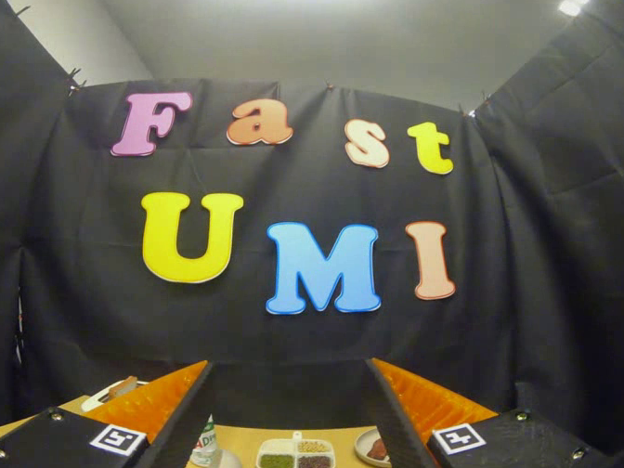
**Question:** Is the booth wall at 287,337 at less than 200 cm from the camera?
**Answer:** yes

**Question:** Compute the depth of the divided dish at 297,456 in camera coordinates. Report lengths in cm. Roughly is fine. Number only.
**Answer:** 46

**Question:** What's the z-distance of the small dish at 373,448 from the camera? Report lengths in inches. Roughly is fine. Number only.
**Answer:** 19

